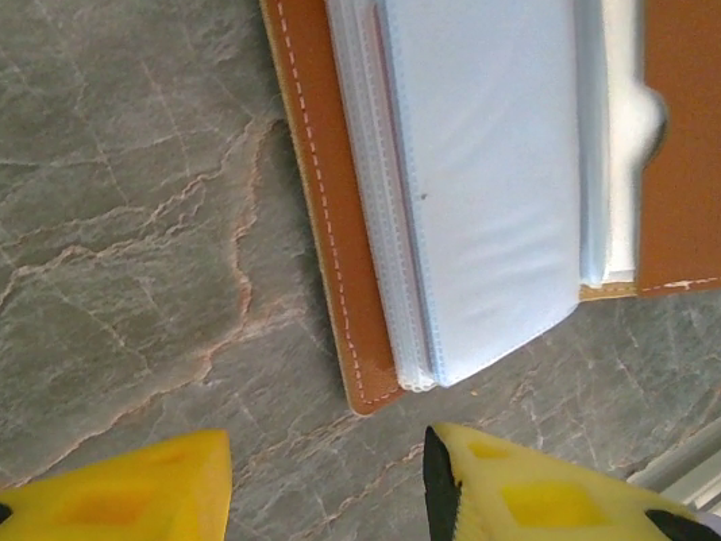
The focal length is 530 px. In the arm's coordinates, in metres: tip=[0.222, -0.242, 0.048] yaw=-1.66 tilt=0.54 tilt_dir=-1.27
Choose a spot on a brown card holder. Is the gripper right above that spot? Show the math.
Brown card holder: pixel (700, 184)
Spot straight below the gripper: (252, 371)
Error right in the picture ≈ 0.122 m
Error up in the picture ≈ 0.038 m
Picture right, in the arm's axes = (cos(yaw), sin(yaw)) = (cos(-1.66), sin(-1.66)) = (-0.089, -0.996)
Picture up, in the arm's axes = (-sin(yaw), cos(yaw)) = (0.996, -0.089)
Move = error right × picture right + error up × picture up = 0.122 × (-0.089, -0.996) + 0.038 × (0.996, -0.089) = (0.027, -0.125) m
New position = tip + move = (0.222, -0.242) + (0.027, -0.125) = (0.249, -0.367) m
Length of the move = √(0.027² + (-0.125)²) = 0.128 m
Lined up (within 0.02 m)? 0.128 ≥ 0.02, so no
